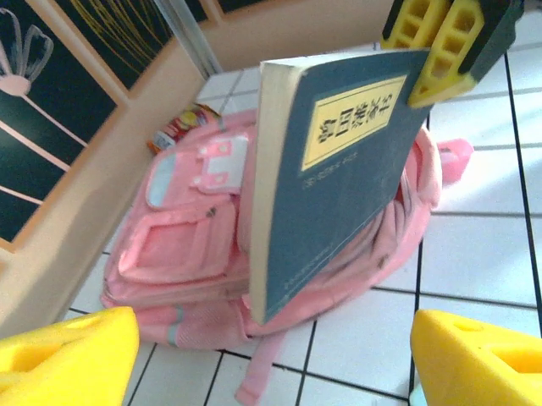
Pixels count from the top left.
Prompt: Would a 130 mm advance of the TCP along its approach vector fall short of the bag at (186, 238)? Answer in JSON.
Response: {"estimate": true}

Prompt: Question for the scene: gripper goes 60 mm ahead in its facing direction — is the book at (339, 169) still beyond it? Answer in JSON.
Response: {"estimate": true}

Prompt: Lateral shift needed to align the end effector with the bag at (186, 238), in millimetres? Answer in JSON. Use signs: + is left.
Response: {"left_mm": 111}

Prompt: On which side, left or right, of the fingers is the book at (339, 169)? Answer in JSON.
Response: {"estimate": "right"}

